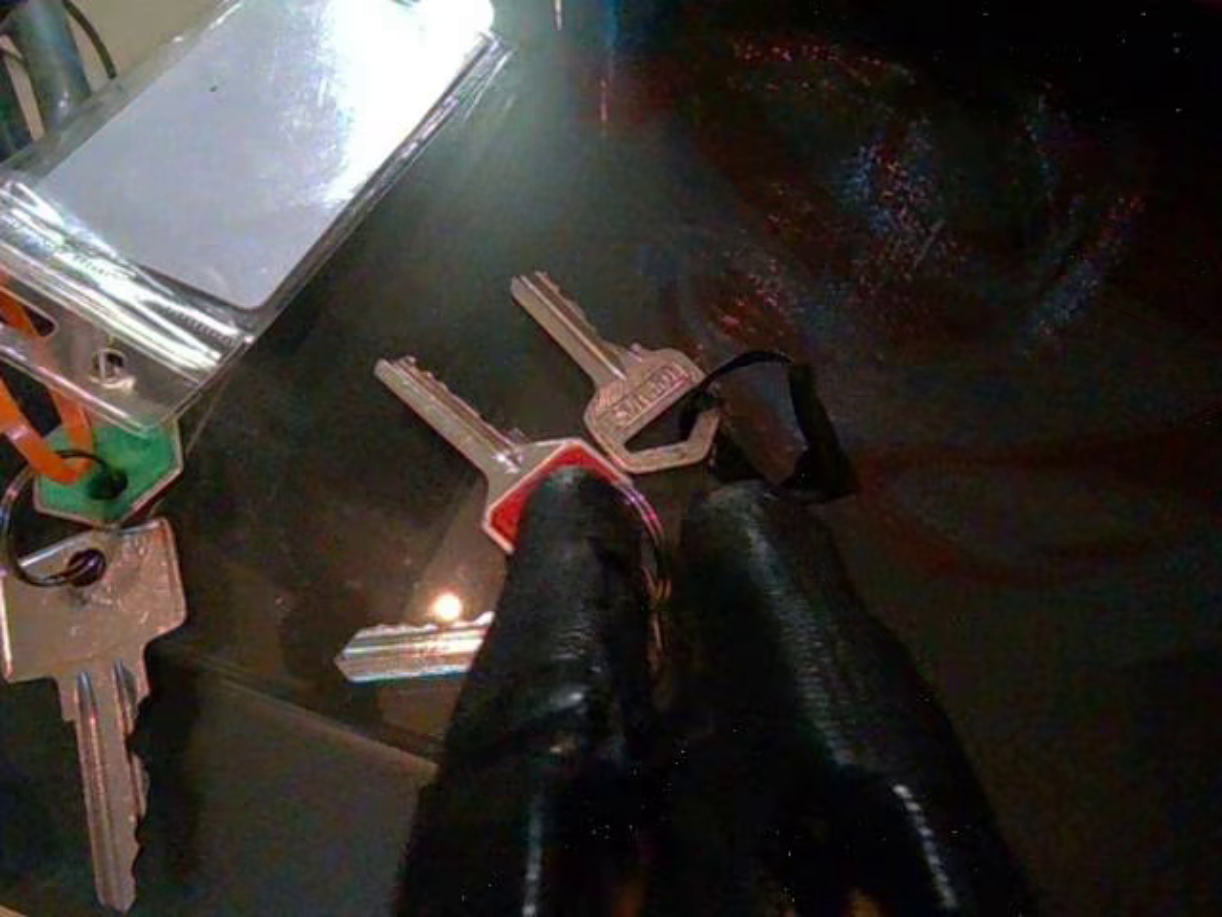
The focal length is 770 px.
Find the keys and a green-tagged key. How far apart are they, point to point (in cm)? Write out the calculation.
Keys: pixel (636, 396), depth: about 12.3 cm
Green-tagged key: pixel (92, 633), depth: about 11.3 cm
Difference across the image: about 8.8 cm
Depth difference = 12.3 - 11.3 = 1.0 cm
Distance = sqrt(difference across the image^2 + depth difference^2) = sqrt(8.8^2 + 1.0^2) = 8.9 cm
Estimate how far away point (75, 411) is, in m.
0.12
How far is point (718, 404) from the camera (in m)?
0.12
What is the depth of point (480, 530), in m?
0.12
